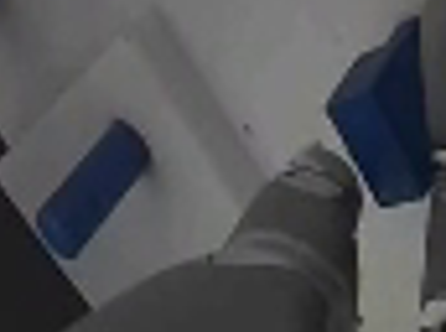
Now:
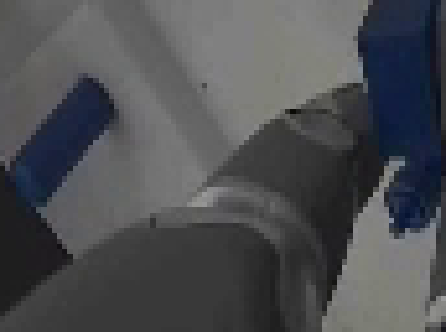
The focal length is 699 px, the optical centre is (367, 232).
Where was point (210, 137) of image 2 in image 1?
[250, 182]
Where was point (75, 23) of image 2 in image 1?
[107, 62]
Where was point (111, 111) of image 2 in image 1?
[145, 158]
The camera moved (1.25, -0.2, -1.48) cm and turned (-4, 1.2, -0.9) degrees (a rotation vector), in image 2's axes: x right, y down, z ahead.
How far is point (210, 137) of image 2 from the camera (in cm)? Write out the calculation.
In image 1: (250, 182)
Lens distortion: too large to triangulate
Estimated depth ≈ 21.3 cm
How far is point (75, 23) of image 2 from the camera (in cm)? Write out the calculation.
In image 1: (107, 62)
Lens distortion: too large to triangulate
Estimated depth ≈ 20.2 cm
